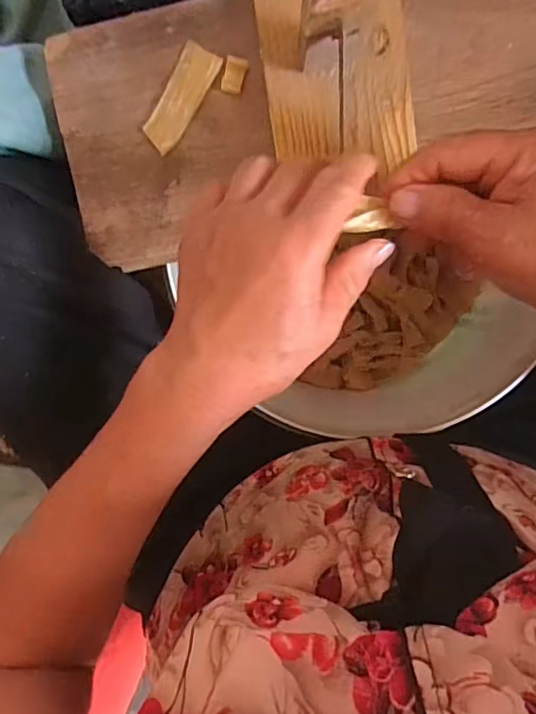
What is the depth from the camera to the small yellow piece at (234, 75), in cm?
36.2
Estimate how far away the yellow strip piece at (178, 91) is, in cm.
37.0
